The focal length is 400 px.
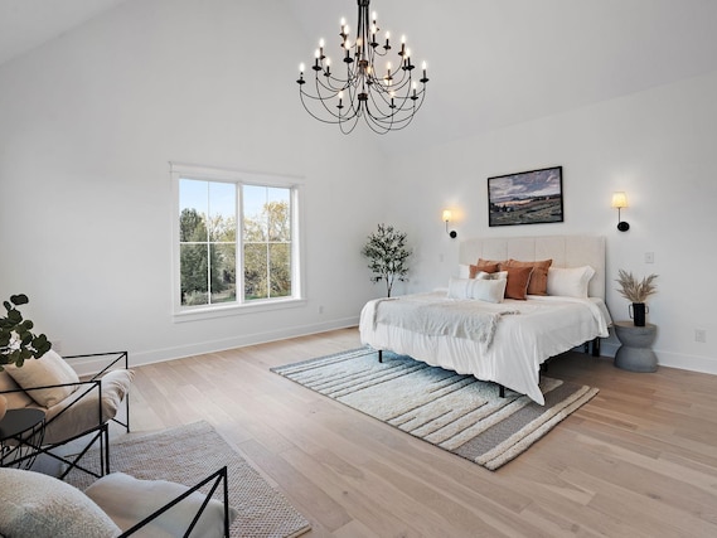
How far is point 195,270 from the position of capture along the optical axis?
184 inches

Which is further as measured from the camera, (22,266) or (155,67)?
(155,67)

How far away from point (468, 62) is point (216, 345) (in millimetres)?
4465

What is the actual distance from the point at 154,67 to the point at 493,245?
4475mm

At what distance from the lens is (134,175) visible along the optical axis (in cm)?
411

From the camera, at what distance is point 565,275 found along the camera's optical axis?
4.41 meters

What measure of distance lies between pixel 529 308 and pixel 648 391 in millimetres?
1103

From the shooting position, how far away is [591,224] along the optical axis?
454 cm

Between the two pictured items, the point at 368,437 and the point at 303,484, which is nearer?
the point at 303,484

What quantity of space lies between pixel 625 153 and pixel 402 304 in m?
2.86

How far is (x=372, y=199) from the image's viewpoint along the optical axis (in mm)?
6513

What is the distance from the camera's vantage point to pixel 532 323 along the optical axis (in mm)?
3095

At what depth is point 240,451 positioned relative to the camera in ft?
7.91

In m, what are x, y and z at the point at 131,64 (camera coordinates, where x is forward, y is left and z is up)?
(4.06, 2.35, 2.11)

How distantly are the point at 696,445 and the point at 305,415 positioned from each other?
8.08ft

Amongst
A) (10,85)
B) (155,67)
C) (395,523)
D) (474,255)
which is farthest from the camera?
(474,255)

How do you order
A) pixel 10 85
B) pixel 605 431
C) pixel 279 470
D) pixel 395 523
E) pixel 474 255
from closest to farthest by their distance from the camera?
pixel 395 523 → pixel 279 470 → pixel 605 431 → pixel 10 85 → pixel 474 255

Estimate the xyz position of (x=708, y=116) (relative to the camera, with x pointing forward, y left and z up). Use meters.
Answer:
(3.78, -3.23, 1.41)

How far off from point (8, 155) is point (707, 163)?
20.8 ft

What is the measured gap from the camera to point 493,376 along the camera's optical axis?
3144mm

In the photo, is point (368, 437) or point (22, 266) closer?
point (368, 437)

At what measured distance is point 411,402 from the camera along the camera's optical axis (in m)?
3.12

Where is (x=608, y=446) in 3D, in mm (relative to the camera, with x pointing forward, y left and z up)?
(2430, -1491, -1065)
